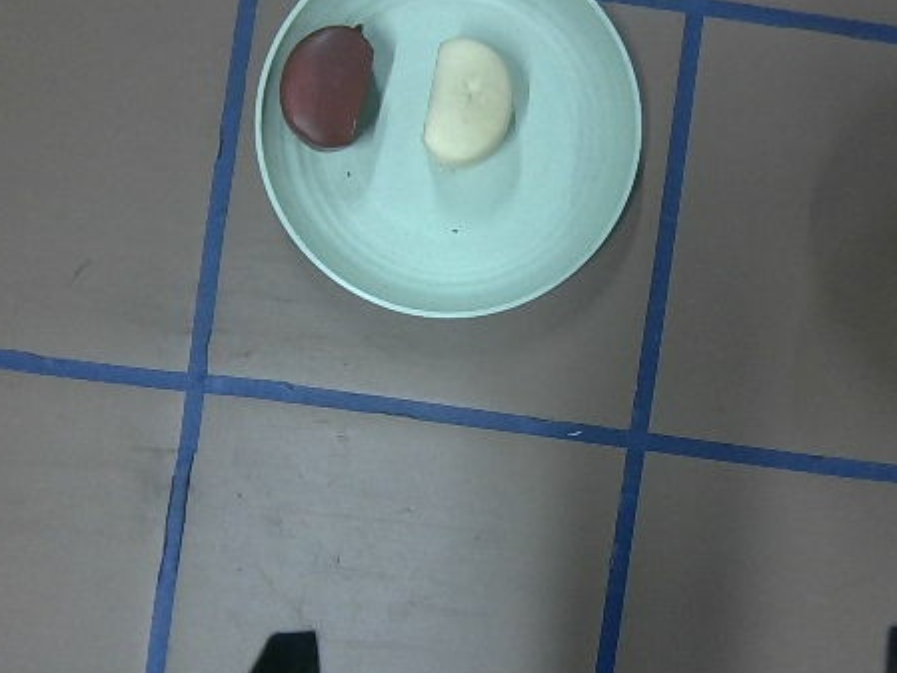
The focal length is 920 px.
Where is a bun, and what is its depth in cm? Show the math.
Position in the image: (472, 104)
Opposite edges: (460, 163), (484, 44)
Size in the image = sqrt((484 - 460)^2 + (163 - 44)^2) = 121 px
True size ≈ 6.2 cm
Depth = focal length * true size / size in the image = 920 * 6.2 / 121 = 47.1 cm
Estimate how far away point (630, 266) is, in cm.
50.9
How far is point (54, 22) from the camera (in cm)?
50.2
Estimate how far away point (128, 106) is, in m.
0.503
